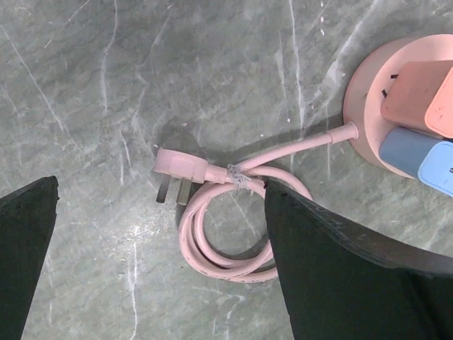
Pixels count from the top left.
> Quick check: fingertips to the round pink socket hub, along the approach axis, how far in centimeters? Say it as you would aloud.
Twelve centimetres
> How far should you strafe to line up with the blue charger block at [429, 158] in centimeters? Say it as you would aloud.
Right: fifteen centimetres
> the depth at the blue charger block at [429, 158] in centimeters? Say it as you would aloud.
Twenty-one centimetres
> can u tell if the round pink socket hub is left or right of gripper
Right
